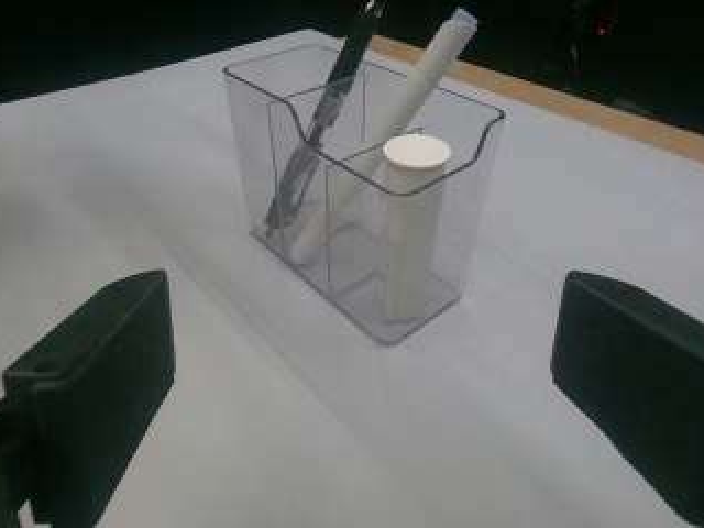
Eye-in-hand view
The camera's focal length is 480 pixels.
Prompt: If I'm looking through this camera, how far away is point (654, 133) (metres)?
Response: Point (654, 133) is at a depth of 0.452 m.

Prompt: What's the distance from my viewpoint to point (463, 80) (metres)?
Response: The z-distance from the camera to point (463, 80) is 0.536 m.

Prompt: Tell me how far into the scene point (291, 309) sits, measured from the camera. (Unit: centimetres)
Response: The estimated depth of point (291, 309) from the camera is 24.9 cm.

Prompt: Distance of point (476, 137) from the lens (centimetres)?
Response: Along the camera's viewing axis, point (476, 137) is 20.9 cm out.

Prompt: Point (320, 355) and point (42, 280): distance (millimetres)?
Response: The actual distance between point (320, 355) and point (42, 280) is close to 169 mm.

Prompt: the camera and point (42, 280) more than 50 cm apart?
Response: no

